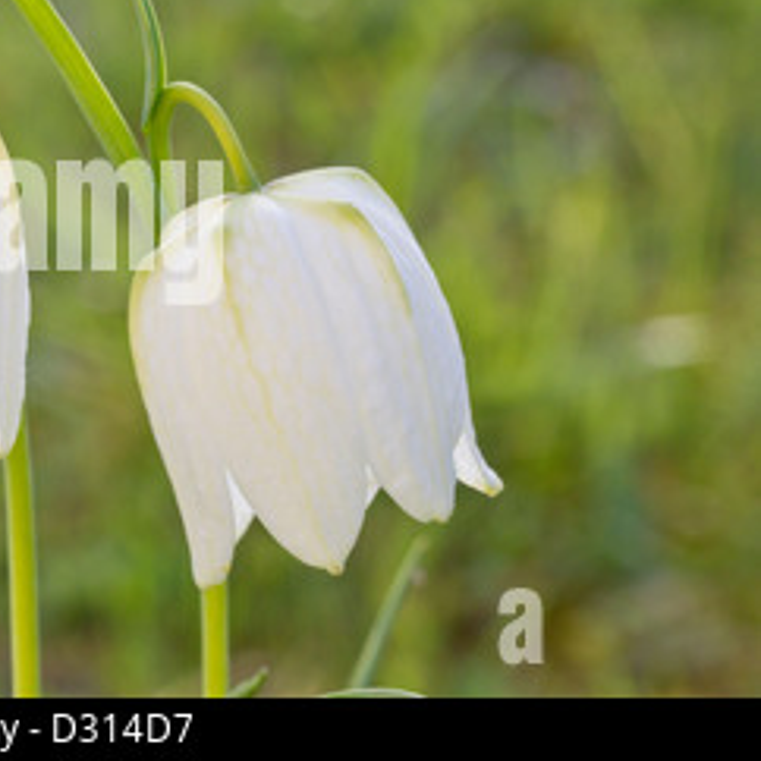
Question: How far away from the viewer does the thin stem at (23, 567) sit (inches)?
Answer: 13.2

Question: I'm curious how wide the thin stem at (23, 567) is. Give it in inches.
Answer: 0.1

